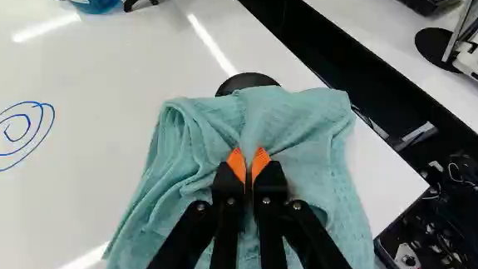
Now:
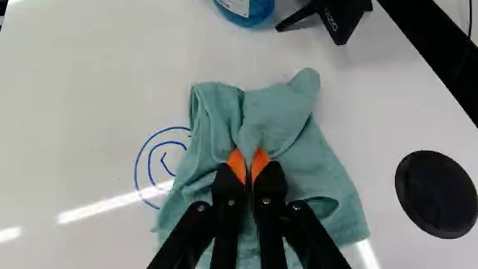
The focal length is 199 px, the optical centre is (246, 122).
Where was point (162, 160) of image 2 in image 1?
[5, 131]
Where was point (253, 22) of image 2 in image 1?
[102, 8]
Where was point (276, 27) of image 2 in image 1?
[124, 9]
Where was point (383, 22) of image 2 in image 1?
out of view
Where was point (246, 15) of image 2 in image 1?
[86, 1]
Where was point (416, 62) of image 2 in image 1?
[242, 13]
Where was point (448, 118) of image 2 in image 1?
[265, 47]
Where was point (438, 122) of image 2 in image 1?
[256, 51]
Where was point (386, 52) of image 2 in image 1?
[217, 11]
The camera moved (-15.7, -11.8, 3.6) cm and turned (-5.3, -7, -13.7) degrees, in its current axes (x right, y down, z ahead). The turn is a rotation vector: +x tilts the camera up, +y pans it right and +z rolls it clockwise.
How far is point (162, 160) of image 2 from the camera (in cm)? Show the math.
Same point in image 1: (5, 131)
Lens distortion: too large to triangulate
Estimated depth ≈ 22.5 cm
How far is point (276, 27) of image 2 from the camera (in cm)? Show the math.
Same point in image 1: (124, 9)
Lens distortion: small
Corrected for the turn = (124, 9) rotated by (5.3, 7, 13.7) degrees = (180, -33)
Shift in x = 180 − 276 = -96 px
Pixels from centre = 180 − 246 = -66 px
Depth = (focal length × move right − pixels from centre × move ahead) / shift = (199 × (-15.7) − (-66) × 3.6) / (-96) = (-3124.3 − (-237.6)) / (-96) = -2886.7 / (-96) = 30.1 cm
